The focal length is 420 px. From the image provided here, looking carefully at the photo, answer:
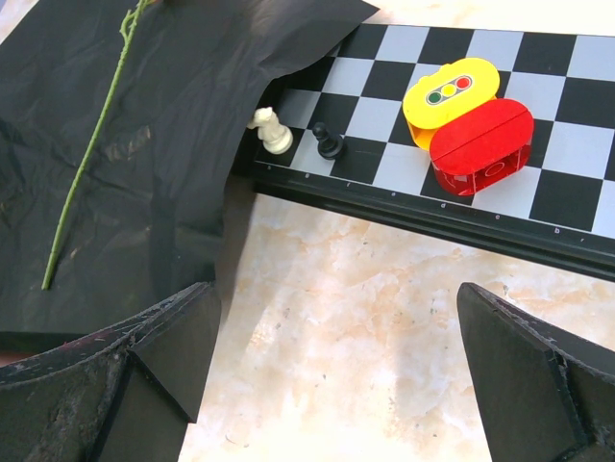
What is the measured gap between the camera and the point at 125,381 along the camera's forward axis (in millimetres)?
89

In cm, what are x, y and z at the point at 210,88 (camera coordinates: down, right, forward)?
(-13.7, -9.2, 41.0)

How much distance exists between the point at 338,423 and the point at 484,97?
0.24 m

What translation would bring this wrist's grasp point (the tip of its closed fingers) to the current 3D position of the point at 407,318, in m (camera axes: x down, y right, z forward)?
(0.041, 0.063, 0.147)

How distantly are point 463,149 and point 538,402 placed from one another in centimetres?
19.0

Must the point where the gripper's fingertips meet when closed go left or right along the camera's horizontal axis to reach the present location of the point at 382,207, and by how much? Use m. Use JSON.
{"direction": "right", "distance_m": 0.045}

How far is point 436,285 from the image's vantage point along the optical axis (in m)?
0.29

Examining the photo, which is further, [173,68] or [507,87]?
[173,68]

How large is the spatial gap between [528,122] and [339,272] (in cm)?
17.1

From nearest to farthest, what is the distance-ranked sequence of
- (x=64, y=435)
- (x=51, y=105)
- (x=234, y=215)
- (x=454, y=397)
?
1. (x=64, y=435)
2. (x=454, y=397)
3. (x=234, y=215)
4. (x=51, y=105)

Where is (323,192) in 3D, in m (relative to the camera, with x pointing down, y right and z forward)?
(-0.029, 0.013, 0.316)

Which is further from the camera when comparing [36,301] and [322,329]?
[36,301]

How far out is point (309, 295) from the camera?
33.2cm

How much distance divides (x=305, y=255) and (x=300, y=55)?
6.33 inches

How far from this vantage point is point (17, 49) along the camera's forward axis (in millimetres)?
611

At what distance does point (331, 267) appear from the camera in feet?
1.09

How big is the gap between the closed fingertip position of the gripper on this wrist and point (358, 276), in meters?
0.17

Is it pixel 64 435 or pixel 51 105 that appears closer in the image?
pixel 64 435

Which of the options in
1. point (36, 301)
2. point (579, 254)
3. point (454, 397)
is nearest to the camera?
point (579, 254)

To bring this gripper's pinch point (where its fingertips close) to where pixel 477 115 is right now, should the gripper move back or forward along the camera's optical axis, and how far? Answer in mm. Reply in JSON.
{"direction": "forward", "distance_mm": 99}

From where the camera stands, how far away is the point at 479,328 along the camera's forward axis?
120 mm

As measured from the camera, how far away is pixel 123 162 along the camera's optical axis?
0.46 meters

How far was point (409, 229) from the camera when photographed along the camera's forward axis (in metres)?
0.32

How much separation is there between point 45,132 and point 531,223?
545mm

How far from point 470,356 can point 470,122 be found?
16.7 centimetres

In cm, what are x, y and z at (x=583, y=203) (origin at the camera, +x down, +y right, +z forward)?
(-1.7, 16.9, 23.7)

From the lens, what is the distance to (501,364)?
0.338 feet
